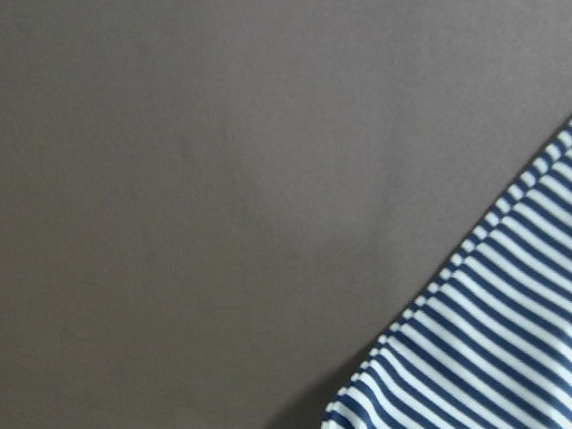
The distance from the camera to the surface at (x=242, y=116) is 170 mm.
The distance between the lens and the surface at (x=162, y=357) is 168 mm.
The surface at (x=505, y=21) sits 179 mm from the camera.
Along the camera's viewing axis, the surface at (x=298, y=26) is 172 mm out.
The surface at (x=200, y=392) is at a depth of 169 mm.
